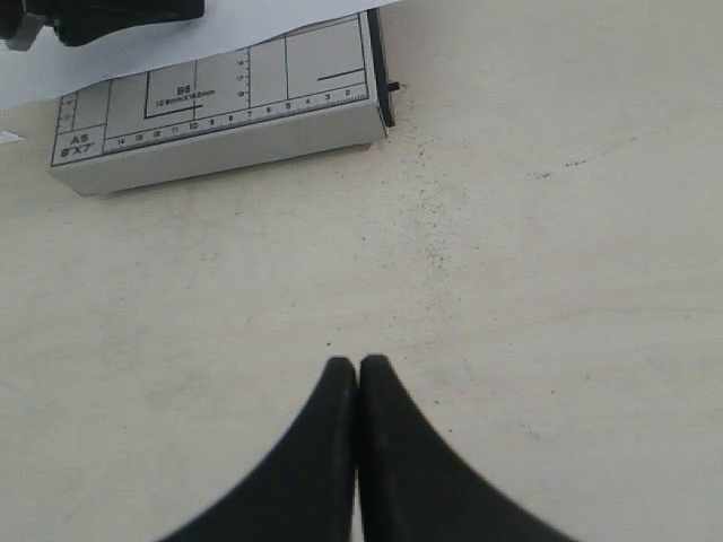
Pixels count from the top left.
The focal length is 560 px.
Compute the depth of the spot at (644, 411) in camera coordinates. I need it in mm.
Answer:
222 millimeters
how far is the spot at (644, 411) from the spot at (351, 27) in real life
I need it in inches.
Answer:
8.7 inches
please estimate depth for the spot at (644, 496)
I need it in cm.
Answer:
21.1 centimeters
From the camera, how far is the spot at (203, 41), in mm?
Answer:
304 millimeters
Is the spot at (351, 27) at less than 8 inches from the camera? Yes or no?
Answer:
no
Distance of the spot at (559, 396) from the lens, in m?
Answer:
0.231 meters
